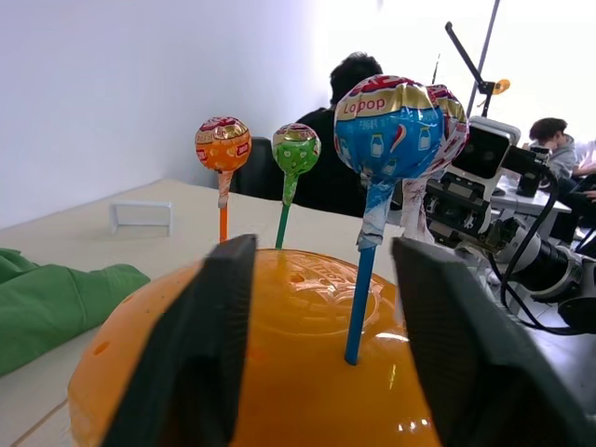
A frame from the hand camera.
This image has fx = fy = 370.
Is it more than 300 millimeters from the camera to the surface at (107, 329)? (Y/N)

N

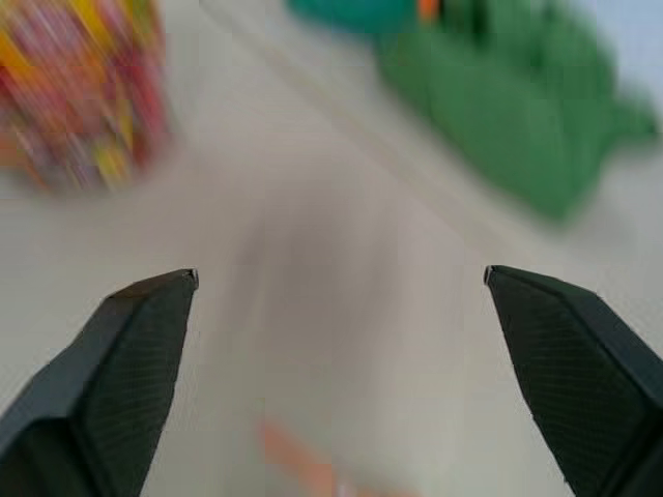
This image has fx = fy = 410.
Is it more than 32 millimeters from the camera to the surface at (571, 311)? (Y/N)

Y

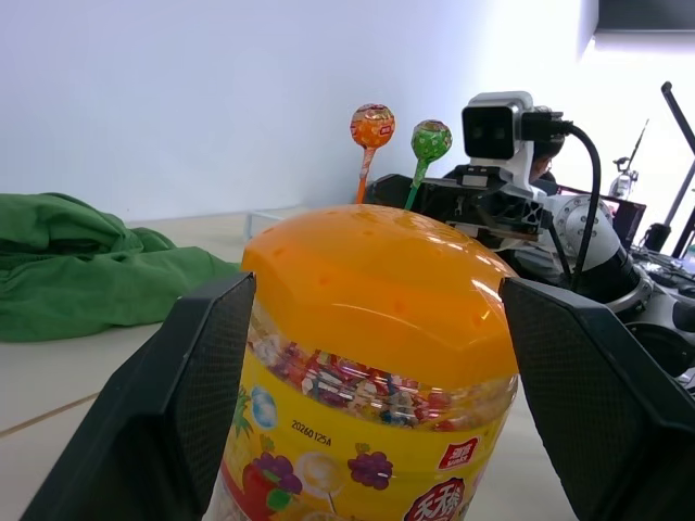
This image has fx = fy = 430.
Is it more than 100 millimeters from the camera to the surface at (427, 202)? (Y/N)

Y

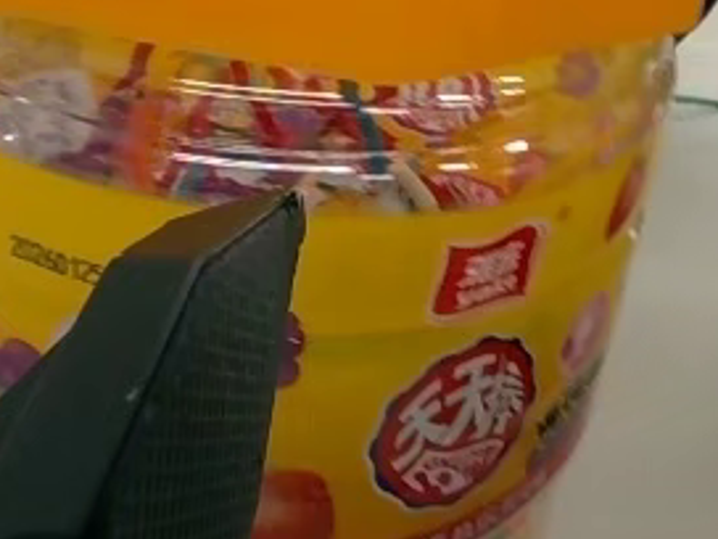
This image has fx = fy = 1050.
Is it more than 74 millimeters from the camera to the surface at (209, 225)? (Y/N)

Y

